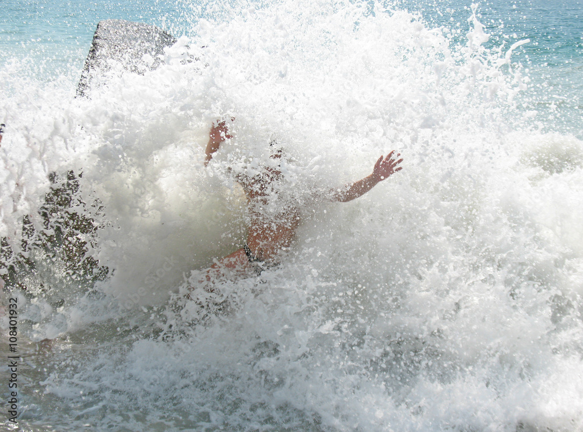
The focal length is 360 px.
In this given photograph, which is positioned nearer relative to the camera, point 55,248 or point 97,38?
point 55,248

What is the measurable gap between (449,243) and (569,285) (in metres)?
0.77

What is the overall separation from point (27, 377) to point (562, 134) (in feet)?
16.7

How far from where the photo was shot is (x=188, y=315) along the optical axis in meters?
2.18

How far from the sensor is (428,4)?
340 inches

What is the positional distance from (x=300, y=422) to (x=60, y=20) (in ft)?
35.3

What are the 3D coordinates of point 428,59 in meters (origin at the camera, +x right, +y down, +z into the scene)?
(0.99, -1.14, 2.58)

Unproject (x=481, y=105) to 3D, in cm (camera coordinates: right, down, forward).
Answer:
(123, -71, 230)

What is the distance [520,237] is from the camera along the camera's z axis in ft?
8.02

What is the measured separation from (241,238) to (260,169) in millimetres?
524

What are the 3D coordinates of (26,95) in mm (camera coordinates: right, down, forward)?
(-1627, -738, 2184)

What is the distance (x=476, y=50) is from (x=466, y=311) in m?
1.61

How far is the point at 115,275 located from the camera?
90.4 inches

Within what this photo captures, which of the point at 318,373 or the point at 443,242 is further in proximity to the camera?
the point at 443,242

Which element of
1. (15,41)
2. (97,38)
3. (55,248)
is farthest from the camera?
(15,41)

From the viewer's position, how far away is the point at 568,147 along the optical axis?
3.51 m

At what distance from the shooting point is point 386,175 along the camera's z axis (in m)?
2.07

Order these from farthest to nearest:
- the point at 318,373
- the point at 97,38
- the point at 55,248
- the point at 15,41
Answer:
1. the point at 15,41
2. the point at 97,38
3. the point at 55,248
4. the point at 318,373

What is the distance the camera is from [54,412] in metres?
1.56

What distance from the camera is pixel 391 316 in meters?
2.16

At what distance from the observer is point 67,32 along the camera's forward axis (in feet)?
26.9

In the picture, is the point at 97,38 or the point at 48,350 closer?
the point at 48,350

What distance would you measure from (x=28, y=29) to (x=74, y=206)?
883cm
